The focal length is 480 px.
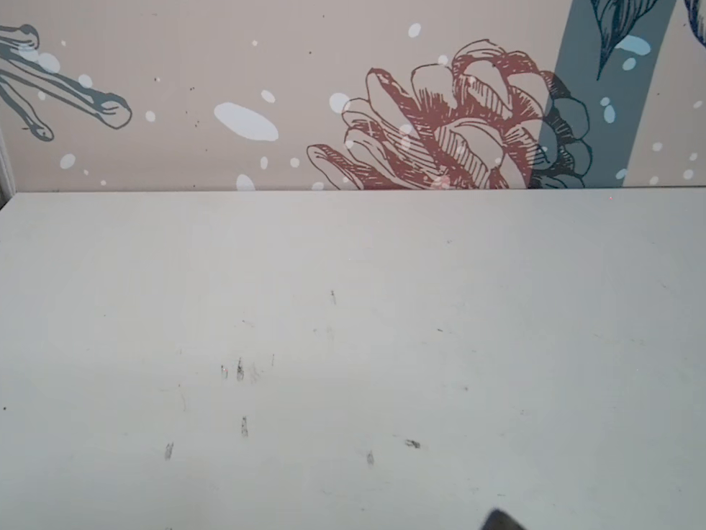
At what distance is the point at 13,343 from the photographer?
0.877 ft

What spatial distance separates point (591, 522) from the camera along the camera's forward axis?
9.50 inches

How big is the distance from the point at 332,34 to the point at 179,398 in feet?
1.08

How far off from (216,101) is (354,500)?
0.35m

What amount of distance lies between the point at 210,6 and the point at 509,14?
0.26 m

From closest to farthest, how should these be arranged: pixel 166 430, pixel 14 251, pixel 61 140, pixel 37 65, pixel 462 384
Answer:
pixel 166 430
pixel 462 384
pixel 14 251
pixel 37 65
pixel 61 140

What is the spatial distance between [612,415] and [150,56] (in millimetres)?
419

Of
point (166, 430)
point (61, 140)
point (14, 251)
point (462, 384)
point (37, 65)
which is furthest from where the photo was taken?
point (61, 140)

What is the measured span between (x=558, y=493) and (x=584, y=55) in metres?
0.38

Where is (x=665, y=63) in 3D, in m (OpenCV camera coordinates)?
(0.264, -0.167, 0.509)

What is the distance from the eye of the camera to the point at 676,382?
1.042ft

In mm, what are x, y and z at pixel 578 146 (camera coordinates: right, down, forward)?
(205, -107, 532)

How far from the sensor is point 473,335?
1.074 feet

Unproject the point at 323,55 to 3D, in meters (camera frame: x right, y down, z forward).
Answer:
(-0.030, -0.178, 0.446)

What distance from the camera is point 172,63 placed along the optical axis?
421 mm

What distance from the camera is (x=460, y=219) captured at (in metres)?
0.44

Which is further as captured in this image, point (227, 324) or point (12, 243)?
point (12, 243)

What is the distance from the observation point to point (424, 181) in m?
0.52

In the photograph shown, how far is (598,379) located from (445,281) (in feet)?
0.34

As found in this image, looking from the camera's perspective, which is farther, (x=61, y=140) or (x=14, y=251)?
(x=61, y=140)

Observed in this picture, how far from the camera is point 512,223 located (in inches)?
17.39

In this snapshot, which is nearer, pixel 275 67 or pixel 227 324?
pixel 227 324

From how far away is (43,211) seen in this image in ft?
1.28
